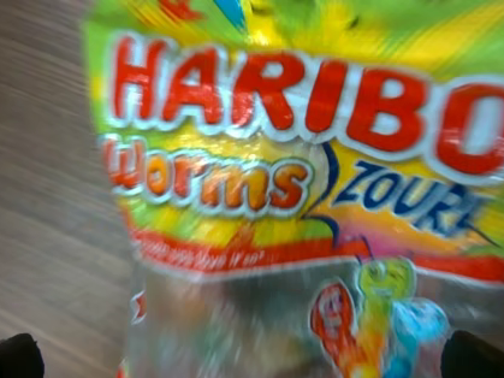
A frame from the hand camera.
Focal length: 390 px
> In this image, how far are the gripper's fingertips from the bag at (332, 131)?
approx 6.2 cm
